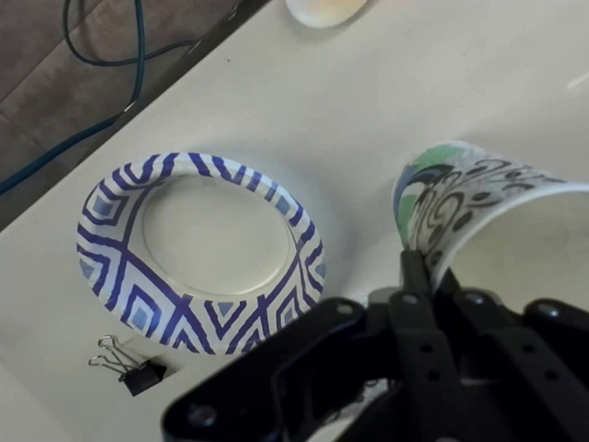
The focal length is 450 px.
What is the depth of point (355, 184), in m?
0.289
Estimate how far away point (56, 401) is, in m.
0.400
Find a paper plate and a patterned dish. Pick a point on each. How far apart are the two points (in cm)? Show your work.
Paper plate: pixel (200, 249), depth ≈ 31.1 cm
Patterned dish: pixel (200, 321), depth ≈ 32.0 cm
Offset across the image ≈ 5.2 cm
Depth offset = 32.0 − 31.1 = 0.9 cm
Distance = √(offset across the image² + depth offset²) = √(5.2² + 0.9²) = 5.3 cm
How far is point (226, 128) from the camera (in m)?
0.268
